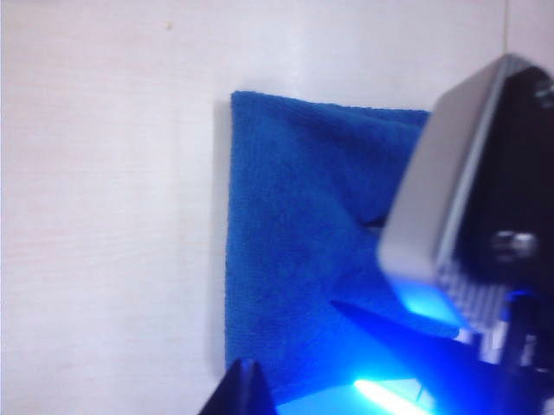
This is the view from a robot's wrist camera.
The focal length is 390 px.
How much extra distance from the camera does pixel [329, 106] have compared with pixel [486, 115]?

Around 11.6 centimeters, I think.

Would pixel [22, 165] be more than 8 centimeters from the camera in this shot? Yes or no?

Yes.

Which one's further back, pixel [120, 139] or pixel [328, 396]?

Pixel [328, 396], it's more distant.

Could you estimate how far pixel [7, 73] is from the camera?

16.1 centimeters or so.

